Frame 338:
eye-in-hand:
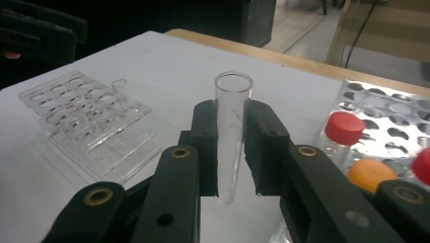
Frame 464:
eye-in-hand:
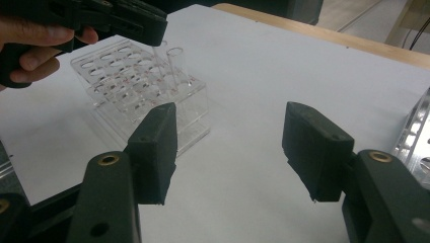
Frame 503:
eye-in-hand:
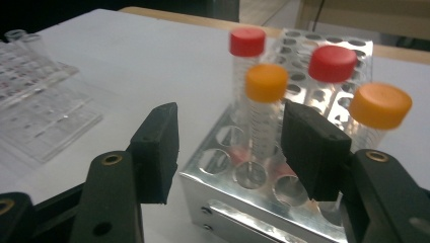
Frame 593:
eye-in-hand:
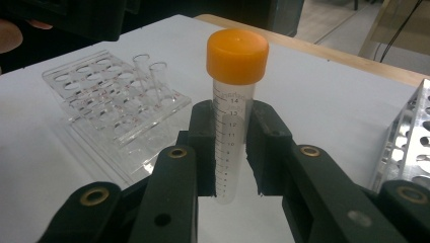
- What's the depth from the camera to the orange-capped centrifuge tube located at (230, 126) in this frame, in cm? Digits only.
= 8.2
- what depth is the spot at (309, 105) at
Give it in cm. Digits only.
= 31.4
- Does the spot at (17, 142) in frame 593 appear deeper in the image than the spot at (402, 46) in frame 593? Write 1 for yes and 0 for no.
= 0
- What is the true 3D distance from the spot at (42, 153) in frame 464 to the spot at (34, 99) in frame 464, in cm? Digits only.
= 12.3
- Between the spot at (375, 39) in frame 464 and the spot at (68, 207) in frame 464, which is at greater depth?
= spot at (375, 39) in frame 464
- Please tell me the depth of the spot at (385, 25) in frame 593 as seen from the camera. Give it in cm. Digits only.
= 123.7
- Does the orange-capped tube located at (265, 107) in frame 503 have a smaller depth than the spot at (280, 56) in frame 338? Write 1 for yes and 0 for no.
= 1
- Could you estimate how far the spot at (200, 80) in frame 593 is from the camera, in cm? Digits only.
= 35.9
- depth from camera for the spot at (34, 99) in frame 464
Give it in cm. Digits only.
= 33.1
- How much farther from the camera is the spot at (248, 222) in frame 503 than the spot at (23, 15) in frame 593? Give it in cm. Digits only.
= 4.6
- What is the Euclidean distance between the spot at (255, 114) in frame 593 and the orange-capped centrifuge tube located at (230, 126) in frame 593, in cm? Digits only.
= 1.1
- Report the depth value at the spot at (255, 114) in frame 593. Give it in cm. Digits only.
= 8.6
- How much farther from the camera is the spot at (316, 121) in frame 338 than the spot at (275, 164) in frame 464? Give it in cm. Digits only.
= 10.0
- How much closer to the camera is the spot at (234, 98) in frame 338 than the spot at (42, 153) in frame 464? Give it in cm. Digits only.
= 17.1
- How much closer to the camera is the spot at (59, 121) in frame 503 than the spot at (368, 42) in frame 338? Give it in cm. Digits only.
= 108.0
